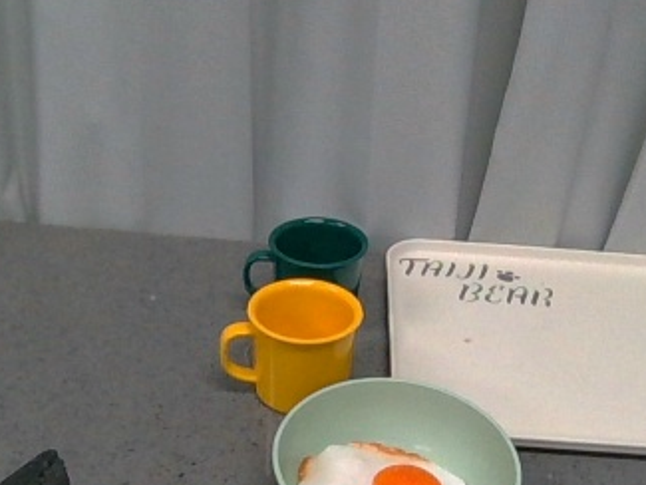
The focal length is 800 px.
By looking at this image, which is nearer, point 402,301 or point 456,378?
point 456,378

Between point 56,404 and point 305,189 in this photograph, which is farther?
point 305,189

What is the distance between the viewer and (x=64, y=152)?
71.8cm

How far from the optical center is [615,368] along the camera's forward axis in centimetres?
59.7

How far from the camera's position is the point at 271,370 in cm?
51.5

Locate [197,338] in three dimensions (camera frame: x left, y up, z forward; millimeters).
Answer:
(97, -75, 611)

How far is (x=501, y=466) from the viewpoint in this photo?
1.411 feet

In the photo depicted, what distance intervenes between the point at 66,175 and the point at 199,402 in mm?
296

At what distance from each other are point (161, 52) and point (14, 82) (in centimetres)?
14.3

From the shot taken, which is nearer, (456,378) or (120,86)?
(456,378)

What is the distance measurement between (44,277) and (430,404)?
0.377 metres

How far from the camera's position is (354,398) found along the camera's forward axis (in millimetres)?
474

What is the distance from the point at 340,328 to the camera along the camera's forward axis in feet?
1.782

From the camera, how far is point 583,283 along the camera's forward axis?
2.314ft

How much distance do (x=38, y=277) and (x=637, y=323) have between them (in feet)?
1.669

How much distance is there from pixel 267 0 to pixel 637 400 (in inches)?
16.49

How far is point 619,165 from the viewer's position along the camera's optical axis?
705mm

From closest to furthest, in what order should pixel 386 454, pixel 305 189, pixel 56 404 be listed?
pixel 386 454 → pixel 56 404 → pixel 305 189

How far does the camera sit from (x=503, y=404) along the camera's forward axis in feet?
1.805

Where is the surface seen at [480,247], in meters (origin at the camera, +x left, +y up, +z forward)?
(-0.143, -0.006, 0.729)

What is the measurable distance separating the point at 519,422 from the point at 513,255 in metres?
0.229

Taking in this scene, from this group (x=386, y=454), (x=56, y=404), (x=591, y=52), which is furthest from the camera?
(x=591, y=52)

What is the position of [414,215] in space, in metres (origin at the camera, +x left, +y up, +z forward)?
(-0.083, 0.023, 0.726)
